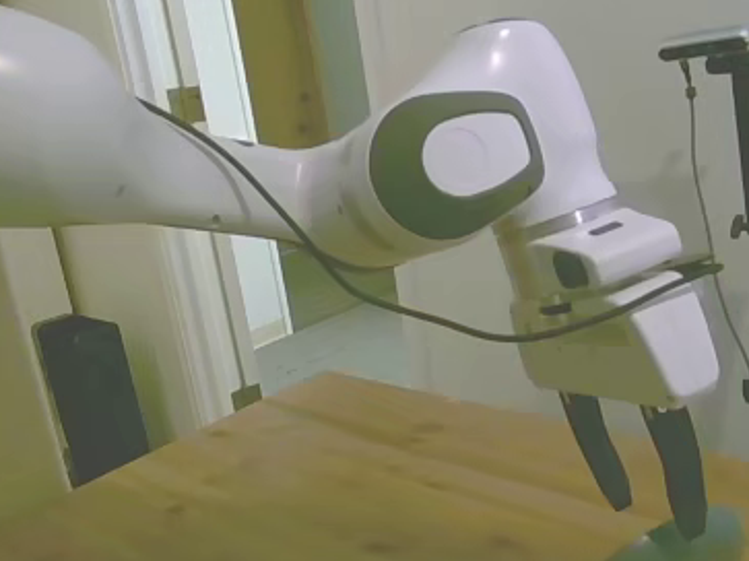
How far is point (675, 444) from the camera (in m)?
0.502
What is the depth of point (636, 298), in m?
0.461
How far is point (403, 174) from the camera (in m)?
0.450
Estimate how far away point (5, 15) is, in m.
0.373
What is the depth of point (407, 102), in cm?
46.5
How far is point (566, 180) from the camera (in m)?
0.508
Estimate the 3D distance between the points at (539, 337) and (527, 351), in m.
0.030
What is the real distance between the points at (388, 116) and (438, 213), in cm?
6.2
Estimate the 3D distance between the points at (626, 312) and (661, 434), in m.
0.090
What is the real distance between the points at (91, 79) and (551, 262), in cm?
27.4
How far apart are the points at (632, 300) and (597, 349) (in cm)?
7.0
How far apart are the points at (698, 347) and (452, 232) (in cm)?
15.5
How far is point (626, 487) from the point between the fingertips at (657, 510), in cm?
4.1
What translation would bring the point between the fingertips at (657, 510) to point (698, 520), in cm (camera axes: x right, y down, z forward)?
1.4, -0.6, -4.5
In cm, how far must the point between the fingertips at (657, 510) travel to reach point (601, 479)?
5.0
